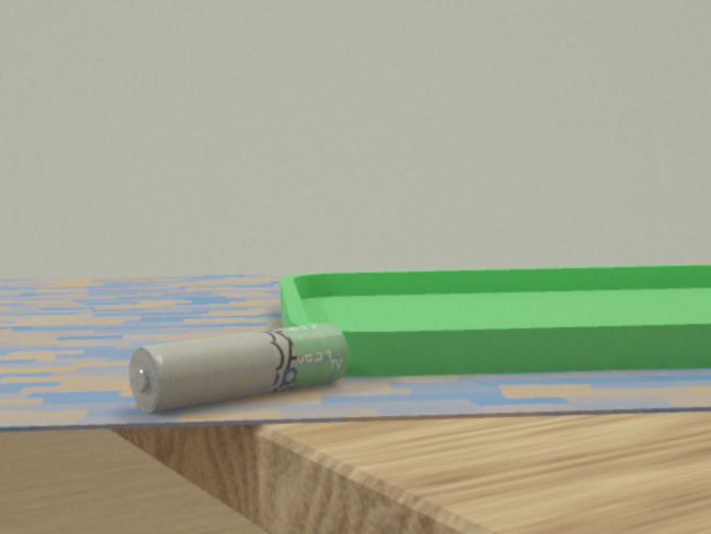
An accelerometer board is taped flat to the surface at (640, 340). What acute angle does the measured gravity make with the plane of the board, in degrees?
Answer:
0
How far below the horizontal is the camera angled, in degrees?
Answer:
6
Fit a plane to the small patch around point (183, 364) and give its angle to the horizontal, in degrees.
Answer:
60
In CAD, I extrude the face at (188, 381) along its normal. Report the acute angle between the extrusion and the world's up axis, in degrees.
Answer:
90
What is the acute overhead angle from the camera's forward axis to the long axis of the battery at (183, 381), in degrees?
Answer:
51
